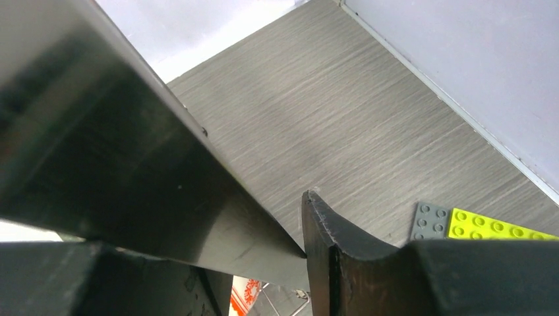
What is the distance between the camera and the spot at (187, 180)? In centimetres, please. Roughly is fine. It's about 6cm away.
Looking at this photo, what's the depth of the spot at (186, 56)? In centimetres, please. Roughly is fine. 48cm.
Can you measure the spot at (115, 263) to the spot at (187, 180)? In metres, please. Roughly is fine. Approximately 0.02m.
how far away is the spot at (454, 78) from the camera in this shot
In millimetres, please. I'd estimate 348mm.
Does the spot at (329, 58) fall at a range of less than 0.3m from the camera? no
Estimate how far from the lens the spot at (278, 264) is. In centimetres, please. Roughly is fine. Close to 12cm.
